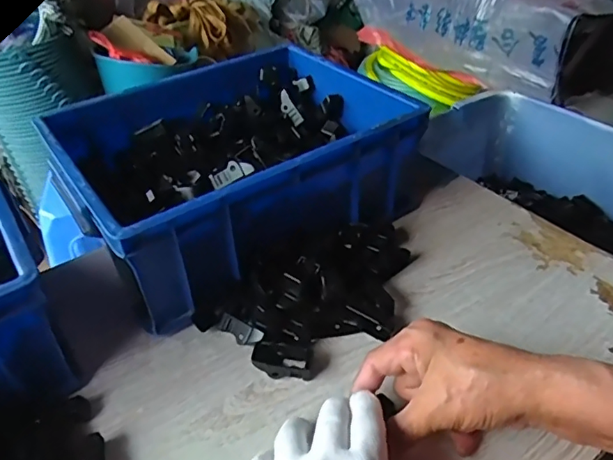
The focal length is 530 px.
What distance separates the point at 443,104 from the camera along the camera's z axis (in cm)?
198.8

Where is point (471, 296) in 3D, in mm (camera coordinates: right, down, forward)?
(157, 63, 508)

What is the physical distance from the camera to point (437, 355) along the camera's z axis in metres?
0.365

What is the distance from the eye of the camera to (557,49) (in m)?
1.221

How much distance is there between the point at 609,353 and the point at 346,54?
236.1 cm

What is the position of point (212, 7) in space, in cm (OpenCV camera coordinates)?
(-34.6, -81.6, 195.4)

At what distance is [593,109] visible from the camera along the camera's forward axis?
2190 millimetres

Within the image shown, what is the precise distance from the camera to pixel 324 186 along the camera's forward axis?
1.674 feet

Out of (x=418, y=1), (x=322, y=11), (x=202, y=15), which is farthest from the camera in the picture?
(x=322, y=11)

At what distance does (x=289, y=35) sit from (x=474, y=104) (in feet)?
5.110

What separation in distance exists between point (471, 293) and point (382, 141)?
0.171m

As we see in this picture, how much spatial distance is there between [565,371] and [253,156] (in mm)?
363

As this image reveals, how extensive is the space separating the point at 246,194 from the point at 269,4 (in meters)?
2.051

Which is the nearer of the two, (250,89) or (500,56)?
(250,89)

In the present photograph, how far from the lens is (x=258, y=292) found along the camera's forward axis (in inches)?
18.93

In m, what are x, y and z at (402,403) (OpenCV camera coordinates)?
(0.071, 0.129, 0.396)

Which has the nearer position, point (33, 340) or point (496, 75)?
point (33, 340)

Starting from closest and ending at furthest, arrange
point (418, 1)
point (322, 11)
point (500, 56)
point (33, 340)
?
point (33, 340) < point (500, 56) < point (418, 1) < point (322, 11)

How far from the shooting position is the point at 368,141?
515 mm

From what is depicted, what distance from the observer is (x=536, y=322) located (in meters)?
0.482

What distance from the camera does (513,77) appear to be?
1357 millimetres

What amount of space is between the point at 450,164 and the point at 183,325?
675 millimetres

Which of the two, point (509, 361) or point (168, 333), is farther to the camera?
point (168, 333)
